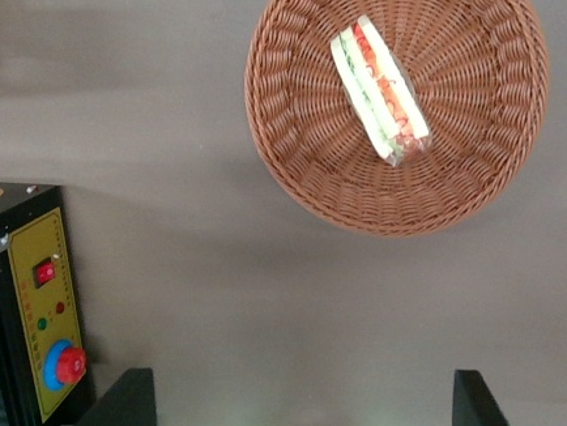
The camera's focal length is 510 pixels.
[request] If each had a box made to fit it snugly and you swapped their boxes, which would rattle around loosely, the basket seen at x=473, y=130 or the sandwich seen at x=379, y=90?
[reply] the sandwich
[request] Would the test x > width / 2 evaluate to true for the basket seen at x=473, y=130?
[reply] yes
[request] To fill a windowsill from end to end, which would you need a greater number of, the sandwich seen at x=379, y=90 or the basket seen at x=473, y=130?
[reply] the sandwich
